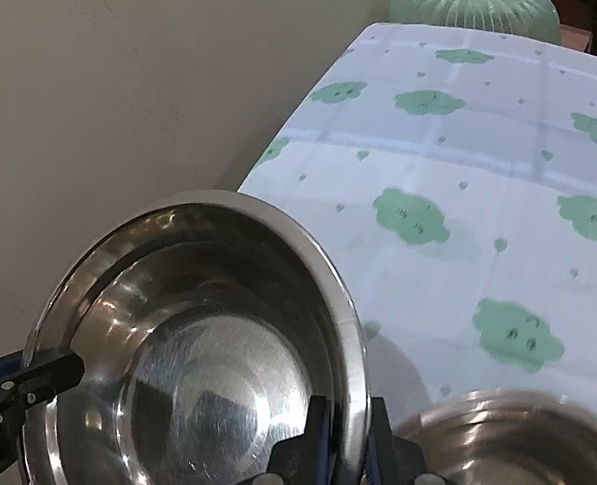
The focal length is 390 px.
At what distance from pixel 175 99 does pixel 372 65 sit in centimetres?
33.2

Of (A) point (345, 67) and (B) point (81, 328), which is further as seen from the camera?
(A) point (345, 67)

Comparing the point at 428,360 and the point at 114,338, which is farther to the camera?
the point at 428,360

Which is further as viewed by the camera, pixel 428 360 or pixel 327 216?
pixel 327 216

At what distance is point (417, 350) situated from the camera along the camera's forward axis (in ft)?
0.78

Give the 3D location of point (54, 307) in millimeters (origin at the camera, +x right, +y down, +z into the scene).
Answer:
(-121, 26, 160)

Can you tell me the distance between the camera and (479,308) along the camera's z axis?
0.24 meters

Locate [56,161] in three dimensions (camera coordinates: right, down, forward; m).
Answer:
(-0.326, -0.122, 0.438)

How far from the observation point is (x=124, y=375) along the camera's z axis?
17.5 cm

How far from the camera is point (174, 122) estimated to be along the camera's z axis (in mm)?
607

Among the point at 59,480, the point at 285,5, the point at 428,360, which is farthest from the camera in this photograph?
the point at 285,5

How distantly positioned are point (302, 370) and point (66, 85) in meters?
0.50

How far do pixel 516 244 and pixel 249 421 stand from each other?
227 millimetres

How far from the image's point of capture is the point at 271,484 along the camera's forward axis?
69 millimetres

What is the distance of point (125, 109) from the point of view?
0.52m

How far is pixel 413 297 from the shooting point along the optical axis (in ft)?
0.86

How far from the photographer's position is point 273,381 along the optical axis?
6.05 inches

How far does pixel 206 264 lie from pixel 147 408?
3.12 inches

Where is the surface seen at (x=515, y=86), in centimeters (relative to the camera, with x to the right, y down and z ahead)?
(23.2, -18.6, 35.6)

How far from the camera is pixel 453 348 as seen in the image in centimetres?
23.1

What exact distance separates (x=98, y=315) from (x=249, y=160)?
65.8 cm

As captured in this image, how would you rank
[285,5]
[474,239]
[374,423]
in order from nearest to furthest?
[374,423]
[474,239]
[285,5]

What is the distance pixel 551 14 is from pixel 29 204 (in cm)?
131.4
